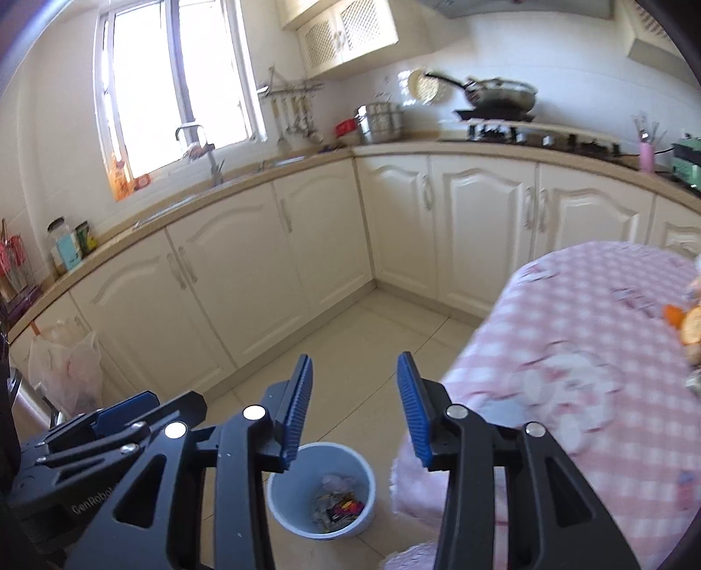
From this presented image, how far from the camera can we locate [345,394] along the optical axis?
3.209 ft

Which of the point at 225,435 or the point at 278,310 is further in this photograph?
the point at 278,310

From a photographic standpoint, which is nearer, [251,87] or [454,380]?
[454,380]

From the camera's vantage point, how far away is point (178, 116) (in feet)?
3.35

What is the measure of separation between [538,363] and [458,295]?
1.03 m

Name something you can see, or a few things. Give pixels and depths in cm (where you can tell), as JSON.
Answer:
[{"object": "wok", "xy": [499, 94], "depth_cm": 69.2}, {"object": "plastic bag", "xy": [71, 372]}, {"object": "pink checked table", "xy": [570, 333], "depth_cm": 15.8}]

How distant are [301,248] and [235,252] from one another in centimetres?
29.4

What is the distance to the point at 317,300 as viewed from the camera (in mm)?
1266

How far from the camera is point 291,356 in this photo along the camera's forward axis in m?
1.19

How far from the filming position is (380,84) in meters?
1.34

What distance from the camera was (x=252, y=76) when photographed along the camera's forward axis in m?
1.12

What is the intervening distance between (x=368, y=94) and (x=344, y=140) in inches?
14.78

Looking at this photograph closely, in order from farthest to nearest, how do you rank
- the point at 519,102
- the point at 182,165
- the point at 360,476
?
1. the point at 182,165
2. the point at 519,102
3. the point at 360,476

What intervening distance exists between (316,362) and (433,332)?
1.751 ft

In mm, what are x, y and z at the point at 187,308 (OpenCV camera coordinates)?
(-599, 56, 844)

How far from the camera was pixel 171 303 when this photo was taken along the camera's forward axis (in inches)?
31.14

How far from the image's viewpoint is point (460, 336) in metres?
1.11

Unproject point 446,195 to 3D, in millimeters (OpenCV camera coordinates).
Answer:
(341, -361, 912)
